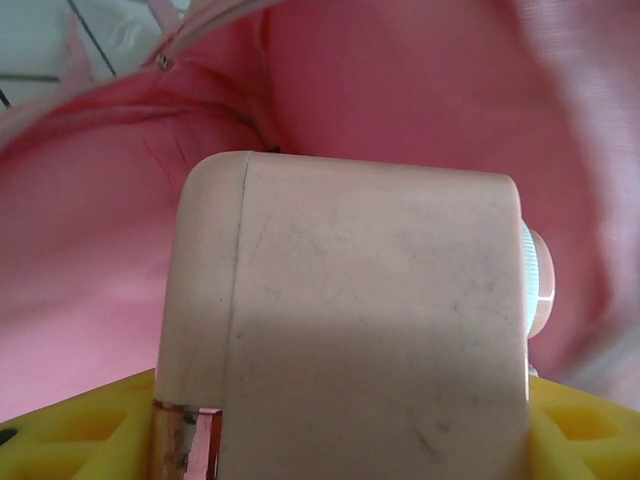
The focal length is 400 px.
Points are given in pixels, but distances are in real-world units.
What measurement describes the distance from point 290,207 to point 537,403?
0.172ft

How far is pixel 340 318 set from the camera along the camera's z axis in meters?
0.062

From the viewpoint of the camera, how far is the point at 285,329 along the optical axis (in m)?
0.061

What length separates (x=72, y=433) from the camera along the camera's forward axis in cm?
6.1

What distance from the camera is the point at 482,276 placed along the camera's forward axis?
0.214ft

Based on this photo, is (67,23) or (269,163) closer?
(269,163)

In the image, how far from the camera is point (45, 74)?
28.5 centimetres

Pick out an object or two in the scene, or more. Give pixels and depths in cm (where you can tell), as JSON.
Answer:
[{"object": "box", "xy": [370, 320], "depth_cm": 6.2}, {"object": "round white knob", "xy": [539, 285]}]

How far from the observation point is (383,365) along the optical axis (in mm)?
60

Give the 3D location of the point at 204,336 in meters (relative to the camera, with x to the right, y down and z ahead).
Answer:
(-0.017, 0.014, 0.060)

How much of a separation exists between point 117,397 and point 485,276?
0.215 feet

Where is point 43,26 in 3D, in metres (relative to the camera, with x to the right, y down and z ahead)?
(-0.211, -0.166, 0.301)

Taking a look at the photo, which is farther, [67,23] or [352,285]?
[67,23]

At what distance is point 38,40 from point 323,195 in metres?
0.338

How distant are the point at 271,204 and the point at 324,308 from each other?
0.063 ft

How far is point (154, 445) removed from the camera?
0.198 feet

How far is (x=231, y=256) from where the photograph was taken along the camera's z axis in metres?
0.063
